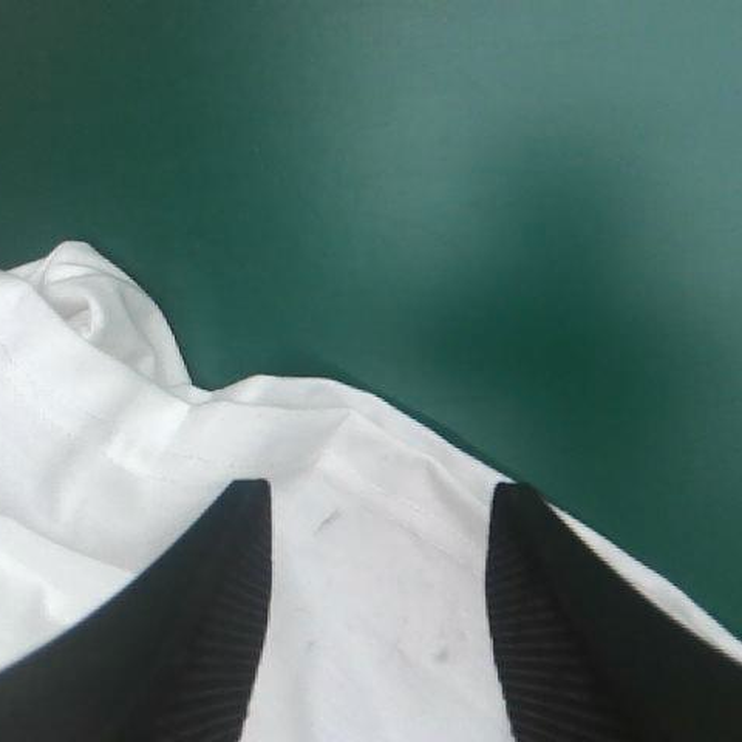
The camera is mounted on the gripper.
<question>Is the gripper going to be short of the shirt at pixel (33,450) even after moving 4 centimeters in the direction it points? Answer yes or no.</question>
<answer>Yes.</answer>
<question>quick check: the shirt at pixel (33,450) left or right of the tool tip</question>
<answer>Pretty sure it's left.</answer>
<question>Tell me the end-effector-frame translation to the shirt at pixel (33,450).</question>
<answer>Go 9.7 centimeters left, 3.4 centimeters down and 8.9 centimeters forward.</answer>
